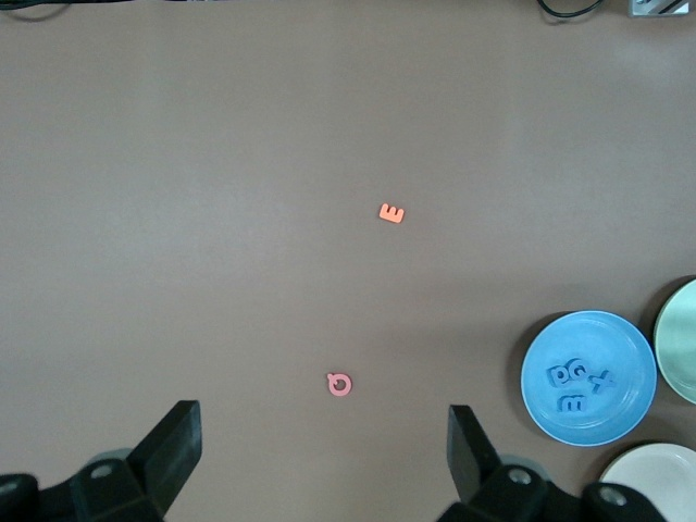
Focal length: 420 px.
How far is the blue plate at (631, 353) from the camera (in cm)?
61.8
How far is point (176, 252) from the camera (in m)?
0.61
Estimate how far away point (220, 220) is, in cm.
60.7
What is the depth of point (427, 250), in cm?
61.5
